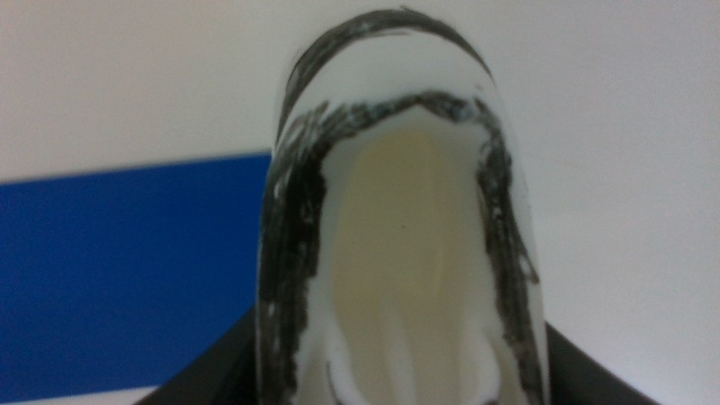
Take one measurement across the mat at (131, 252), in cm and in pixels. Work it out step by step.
Actual size ≈ 9.3 cm
Edges: (123, 171), (145, 384)
Size in pixels = √((145 − 123)² + (384 − 171)²) = 214 px
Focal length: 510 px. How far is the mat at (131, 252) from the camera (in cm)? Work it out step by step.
Distance = focal length × actual size / size in pixels = 510 × 9.3 / 214 = 22.2 cm
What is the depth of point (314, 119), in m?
0.134
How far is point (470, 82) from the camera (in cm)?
19.9
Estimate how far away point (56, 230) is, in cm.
21.1
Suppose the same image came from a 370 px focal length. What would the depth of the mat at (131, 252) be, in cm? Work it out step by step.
Distance = focal length × actual size / size in pixels = 370 × 9.3 / 214 = 16.1 cm
